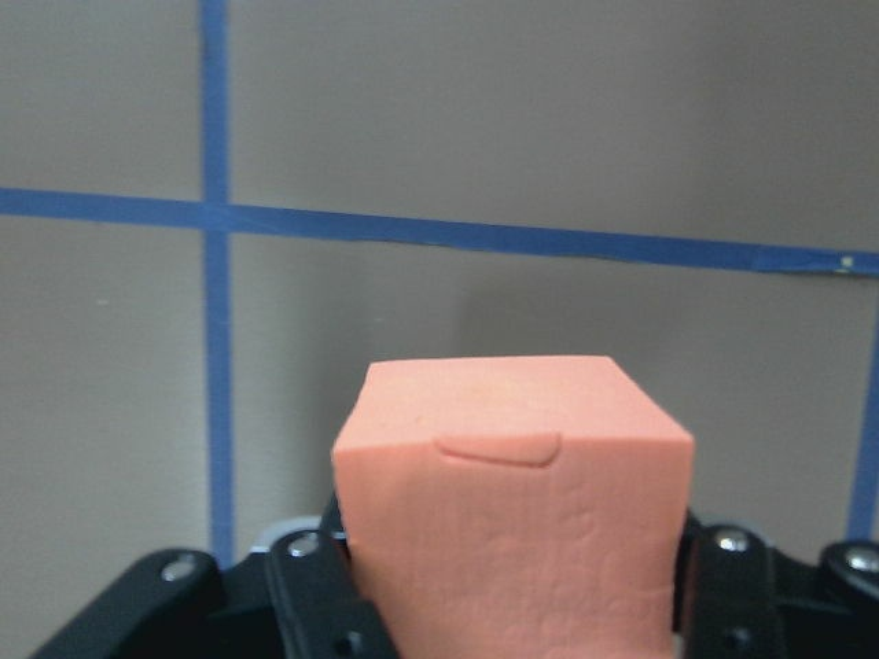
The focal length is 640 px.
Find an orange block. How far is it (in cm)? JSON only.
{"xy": [514, 488], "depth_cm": 10.7}
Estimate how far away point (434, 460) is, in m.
0.108
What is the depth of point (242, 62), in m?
0.242
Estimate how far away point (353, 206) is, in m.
0.247
